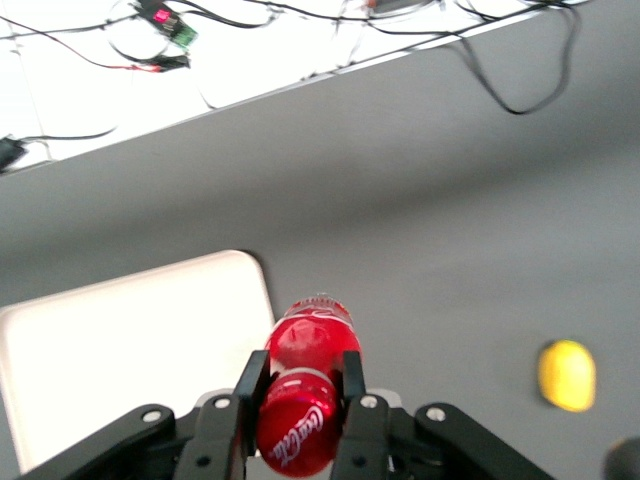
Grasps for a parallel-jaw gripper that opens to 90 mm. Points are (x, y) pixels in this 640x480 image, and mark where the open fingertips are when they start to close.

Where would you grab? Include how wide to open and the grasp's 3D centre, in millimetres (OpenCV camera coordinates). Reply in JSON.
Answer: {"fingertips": [[524, 373], [596, 365]], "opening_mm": 90, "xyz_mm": [294, 161, 476]}

